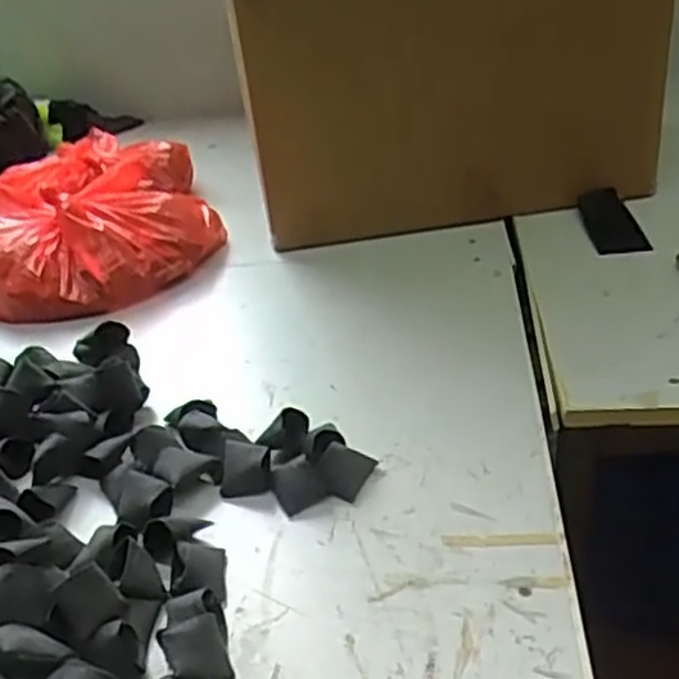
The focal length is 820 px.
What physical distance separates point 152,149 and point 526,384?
25.93 inches

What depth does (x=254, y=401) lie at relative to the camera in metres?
0.748

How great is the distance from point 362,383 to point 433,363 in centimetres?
7.1

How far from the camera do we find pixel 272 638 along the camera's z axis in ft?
1.646

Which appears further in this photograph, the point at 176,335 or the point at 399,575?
the point at 176,335

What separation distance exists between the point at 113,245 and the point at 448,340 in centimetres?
37.6

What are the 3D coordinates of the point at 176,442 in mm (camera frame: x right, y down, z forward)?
(-130, 82, 655)

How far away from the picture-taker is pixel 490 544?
1.811ft

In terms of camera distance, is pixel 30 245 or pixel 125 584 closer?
pixel 125 584

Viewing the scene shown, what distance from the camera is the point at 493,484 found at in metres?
0.604

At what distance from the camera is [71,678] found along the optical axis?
0.425 metres

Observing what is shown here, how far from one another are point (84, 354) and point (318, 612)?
38.1 centimetres

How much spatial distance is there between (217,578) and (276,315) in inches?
13.60

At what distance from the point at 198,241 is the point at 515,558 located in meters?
0.560

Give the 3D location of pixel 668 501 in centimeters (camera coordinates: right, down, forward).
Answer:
(42.0, 20.7, 104.1)

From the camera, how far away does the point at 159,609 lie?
526 mm

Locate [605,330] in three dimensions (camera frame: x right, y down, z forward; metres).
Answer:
(0.239, -0.007, 0.745)

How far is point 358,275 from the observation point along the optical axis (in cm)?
90.8

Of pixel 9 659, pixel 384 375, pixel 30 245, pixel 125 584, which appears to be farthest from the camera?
pixel 30 245

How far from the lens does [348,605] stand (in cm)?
51.8

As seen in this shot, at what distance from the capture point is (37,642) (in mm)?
471

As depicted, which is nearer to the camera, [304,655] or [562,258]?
[304,655]

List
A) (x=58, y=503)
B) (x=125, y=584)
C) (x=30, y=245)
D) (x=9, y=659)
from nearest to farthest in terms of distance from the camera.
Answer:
(x=9, y=659) → (x=125, y=584) → (x=58, y=503) → (x=30, y=245)
